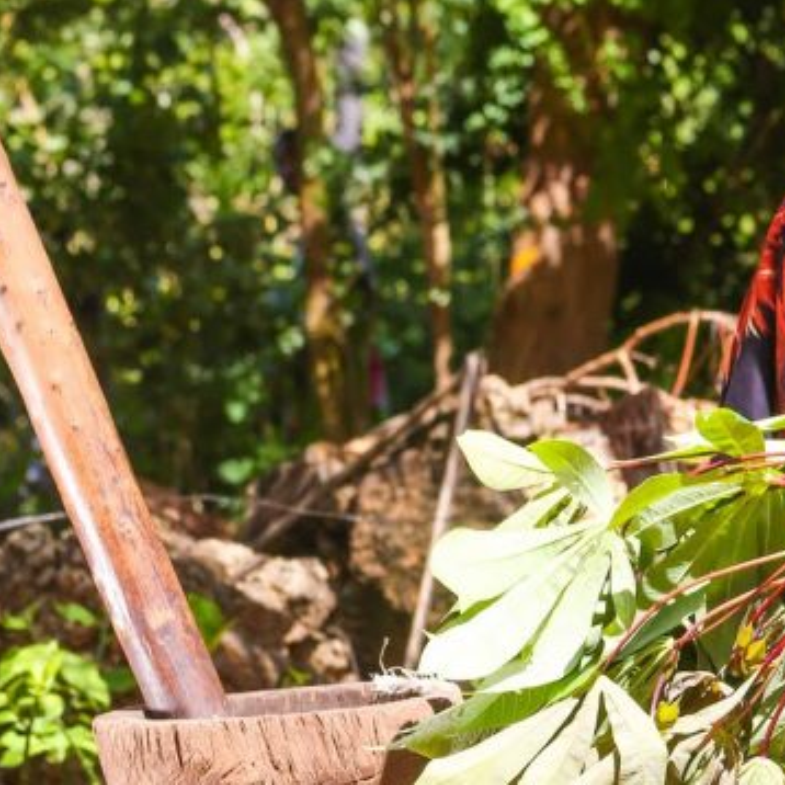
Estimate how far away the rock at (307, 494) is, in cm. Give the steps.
Edge pixels: (244, 516), (353, 516)
Physical size ≈ 26.8 cm
Size in pixels = 353 - 244 = 109 px
Focal length ≈ 2350 px
Depth = focal length · physical size / size in pixels = 2350 · 26.8 / 109 = 577.8 cm
